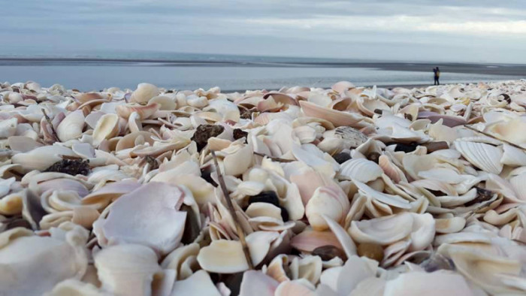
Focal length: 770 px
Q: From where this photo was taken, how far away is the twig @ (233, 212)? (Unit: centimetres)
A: About 43.0 cm
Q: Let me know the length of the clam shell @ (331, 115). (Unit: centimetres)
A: About 5.3 cm
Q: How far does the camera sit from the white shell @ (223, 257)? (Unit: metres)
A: About 0.406 m
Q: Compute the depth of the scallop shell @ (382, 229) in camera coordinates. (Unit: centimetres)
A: About 43.9 cm
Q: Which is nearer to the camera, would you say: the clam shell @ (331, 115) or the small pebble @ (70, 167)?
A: The small pebble
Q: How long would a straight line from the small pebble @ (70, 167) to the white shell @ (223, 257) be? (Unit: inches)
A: About 7.2 in
